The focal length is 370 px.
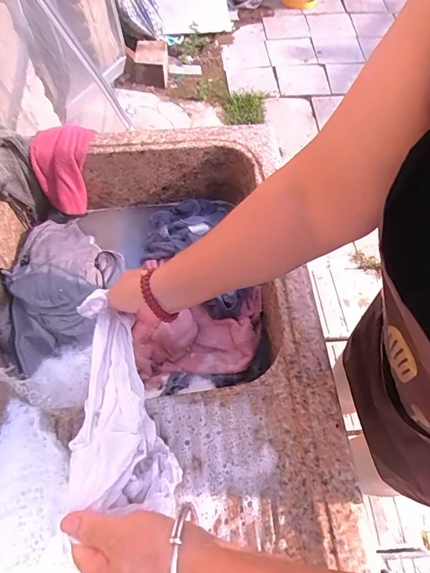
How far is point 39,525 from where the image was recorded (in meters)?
0.426

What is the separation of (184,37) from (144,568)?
249.0 centimetres

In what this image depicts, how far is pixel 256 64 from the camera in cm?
214.9

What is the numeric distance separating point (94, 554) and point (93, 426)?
0.118 meters

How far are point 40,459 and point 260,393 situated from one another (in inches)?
11.33

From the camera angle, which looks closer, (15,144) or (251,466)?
(251,466)

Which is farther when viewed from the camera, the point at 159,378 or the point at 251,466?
the point at 159,378

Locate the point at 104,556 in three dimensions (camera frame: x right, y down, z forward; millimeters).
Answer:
(-82, 199, 270)

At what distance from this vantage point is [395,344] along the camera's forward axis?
306 millimetres

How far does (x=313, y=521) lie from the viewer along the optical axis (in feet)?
1.250

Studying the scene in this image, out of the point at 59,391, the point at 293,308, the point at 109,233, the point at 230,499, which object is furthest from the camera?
the point at 109,233

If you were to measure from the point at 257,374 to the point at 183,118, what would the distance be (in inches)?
66.35

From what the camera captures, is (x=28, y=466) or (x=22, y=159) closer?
(x=28, y=466)

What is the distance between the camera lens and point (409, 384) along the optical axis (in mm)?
303

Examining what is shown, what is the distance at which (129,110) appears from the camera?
1718 mm

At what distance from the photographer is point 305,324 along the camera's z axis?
0.480 metres

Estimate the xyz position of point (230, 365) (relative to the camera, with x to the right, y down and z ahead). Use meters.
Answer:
(0.024, 0.124, 0.576)

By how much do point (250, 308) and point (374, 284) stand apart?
3.258 ft

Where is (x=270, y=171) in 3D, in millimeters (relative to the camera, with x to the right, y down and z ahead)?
(94, -195, 621)

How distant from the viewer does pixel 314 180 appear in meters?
0.329

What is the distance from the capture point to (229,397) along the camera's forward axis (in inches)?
18.53

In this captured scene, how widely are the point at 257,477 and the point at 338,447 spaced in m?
0.098

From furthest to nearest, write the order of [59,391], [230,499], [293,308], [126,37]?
[126,37] > [59,391] > [293,308] > [230,499]
